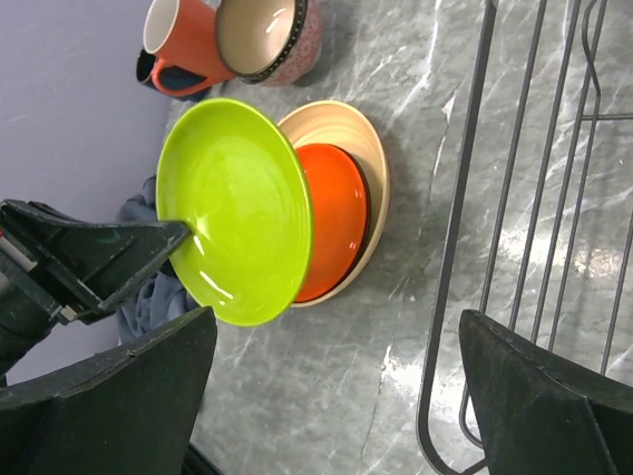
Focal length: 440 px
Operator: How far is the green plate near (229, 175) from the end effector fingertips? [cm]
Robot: 19.7 cm
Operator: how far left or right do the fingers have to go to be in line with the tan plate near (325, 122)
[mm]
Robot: left: 21 mm
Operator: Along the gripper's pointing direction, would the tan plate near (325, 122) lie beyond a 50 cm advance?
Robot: no
